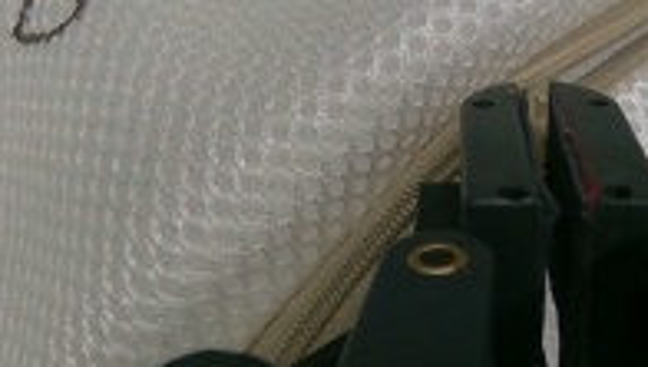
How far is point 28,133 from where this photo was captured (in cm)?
15.9

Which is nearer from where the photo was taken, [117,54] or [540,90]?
[540,90]

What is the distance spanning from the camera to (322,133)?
11.1 centimetres

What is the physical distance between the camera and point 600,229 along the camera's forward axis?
72 millimetres

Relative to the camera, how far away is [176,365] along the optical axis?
6.6 centimetres

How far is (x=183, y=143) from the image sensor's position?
126mm

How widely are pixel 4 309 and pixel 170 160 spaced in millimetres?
44

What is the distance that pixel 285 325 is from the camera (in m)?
0.115

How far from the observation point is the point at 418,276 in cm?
6.9

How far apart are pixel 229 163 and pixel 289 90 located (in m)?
0.014

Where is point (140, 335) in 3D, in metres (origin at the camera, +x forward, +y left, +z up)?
(0.120, 0.027, -0.023)

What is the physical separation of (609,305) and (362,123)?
0.050 meters

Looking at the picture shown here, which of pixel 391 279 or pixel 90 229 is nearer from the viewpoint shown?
pixel 391 279

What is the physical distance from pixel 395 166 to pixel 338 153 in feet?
0.034

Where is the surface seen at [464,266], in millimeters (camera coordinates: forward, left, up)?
(69, -14, -8)

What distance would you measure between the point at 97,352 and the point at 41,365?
14 millimetres

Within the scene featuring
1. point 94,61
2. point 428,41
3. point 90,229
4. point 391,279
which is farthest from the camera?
point 94,61

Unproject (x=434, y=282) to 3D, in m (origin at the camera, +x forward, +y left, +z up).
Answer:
(0.068, -0.011, -0.009)

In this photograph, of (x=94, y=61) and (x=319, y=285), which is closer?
(x=319, y=285)

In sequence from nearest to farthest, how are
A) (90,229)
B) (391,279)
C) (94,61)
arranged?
1. (391,279)
2. (90,229)
3. (94,61)

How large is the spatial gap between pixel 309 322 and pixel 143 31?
0.078m

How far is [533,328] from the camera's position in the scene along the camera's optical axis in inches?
3.07

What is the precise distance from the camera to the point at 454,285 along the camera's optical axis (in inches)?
2.64
